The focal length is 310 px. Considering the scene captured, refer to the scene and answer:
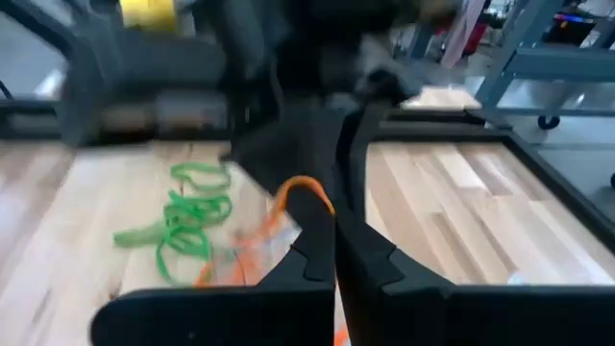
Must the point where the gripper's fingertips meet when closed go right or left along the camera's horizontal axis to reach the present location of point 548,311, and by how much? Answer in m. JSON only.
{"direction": "right", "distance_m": 0.018}

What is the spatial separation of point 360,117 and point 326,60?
3.0 cm

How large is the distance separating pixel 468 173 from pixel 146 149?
44.3cm

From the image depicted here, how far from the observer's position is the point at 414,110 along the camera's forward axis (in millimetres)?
519

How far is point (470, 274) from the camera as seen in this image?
1.059 feet

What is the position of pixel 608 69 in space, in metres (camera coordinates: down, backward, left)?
(-0.345, -1.051, -1.027)

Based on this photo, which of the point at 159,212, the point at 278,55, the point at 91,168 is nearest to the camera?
the point at 278,55

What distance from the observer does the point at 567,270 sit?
343mm

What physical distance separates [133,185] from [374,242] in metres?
0.341

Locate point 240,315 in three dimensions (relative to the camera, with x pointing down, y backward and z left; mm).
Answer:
(16, -35, 7)

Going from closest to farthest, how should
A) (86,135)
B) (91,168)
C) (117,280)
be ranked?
(86,135) → (117,280) → (91,168)

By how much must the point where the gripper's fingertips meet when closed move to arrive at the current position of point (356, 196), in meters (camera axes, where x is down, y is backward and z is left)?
(-0.007, -0.033, -0.012)

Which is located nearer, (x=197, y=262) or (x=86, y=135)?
(x=86, y=135)

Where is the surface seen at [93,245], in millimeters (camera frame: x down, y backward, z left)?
(69, -288, 198)

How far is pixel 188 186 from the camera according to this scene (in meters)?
0.357

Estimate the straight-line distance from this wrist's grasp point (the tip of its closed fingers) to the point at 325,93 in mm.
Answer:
59

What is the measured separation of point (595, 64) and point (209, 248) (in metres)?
1.364

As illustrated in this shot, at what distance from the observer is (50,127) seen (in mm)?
376

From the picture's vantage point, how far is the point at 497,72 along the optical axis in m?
1.070

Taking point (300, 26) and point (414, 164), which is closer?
point (300, 26)

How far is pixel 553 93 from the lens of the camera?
4.892ft

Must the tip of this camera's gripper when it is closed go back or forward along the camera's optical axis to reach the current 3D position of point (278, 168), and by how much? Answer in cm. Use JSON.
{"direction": "forward", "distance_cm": 2.8}

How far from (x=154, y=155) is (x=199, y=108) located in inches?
12.35

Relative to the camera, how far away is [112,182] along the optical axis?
0.348 m

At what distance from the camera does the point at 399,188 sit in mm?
407

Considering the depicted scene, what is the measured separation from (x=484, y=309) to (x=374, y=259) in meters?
0.035

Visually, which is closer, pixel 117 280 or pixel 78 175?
pixel 117 280
